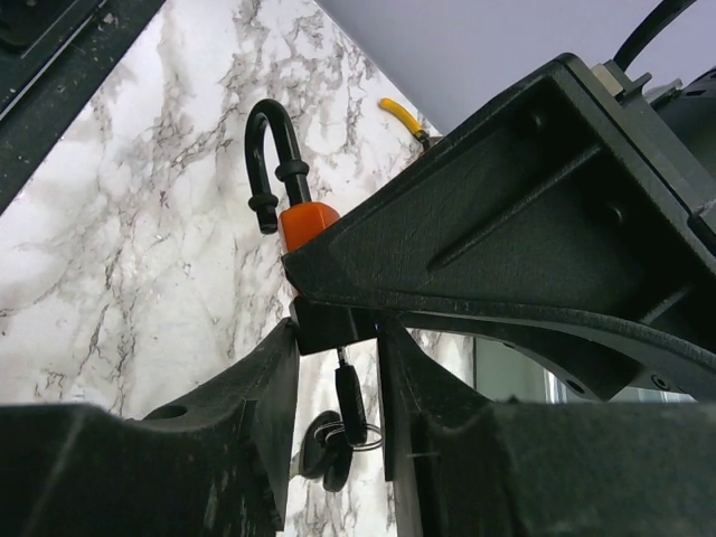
What's the 3D distance pixel (677, 182) to pixel (366, 317)?
A: 8 cm
B: 2 cm
C: 4 cm
D: 16 cm
Answer: A
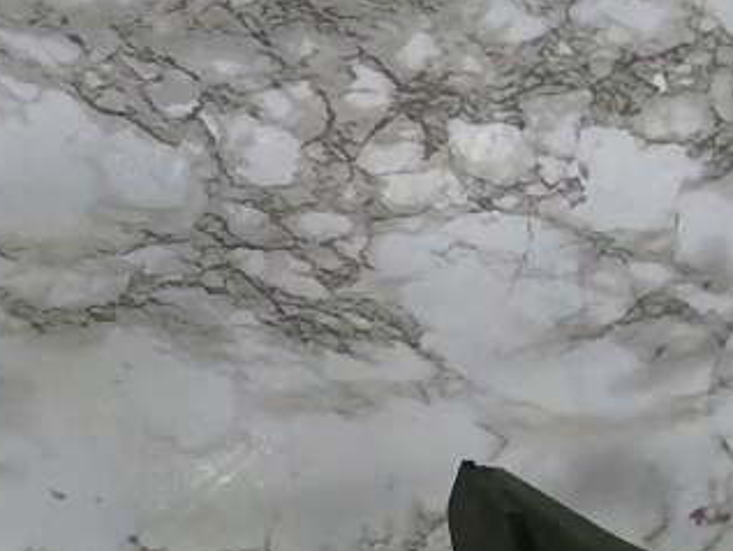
What's the 3D distance pixel (378, 491) to pixel (193, 165)?
A: 6 cm
B: 15 cm
C: 10 cm
Answer: B
